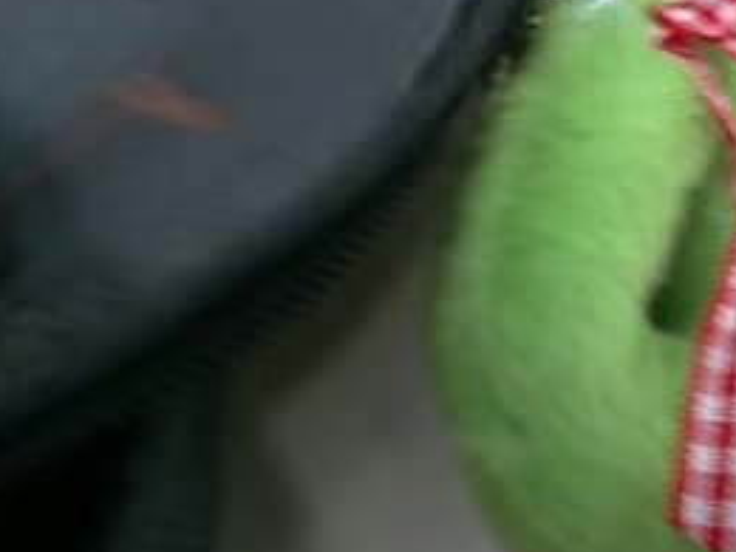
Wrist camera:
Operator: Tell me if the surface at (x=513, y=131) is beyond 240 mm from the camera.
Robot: No
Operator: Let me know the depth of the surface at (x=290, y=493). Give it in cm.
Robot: 10.4 cm from the camera.
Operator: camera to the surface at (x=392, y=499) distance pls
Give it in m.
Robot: Estimated at 0.108 m.
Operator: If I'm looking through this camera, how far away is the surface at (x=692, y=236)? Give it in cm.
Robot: Close to 11.1 cm.
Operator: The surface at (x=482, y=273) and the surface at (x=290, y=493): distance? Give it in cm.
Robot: The distance is about 2.7 cm.
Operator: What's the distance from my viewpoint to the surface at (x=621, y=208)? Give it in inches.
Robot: It's about 4.2 in away.
